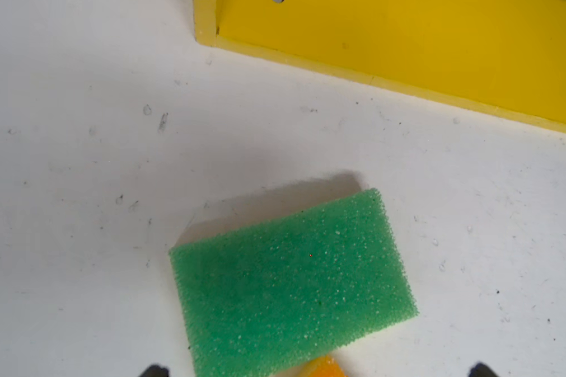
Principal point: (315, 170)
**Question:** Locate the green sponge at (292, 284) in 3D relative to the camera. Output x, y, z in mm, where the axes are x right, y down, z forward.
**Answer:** -11, 55, 188

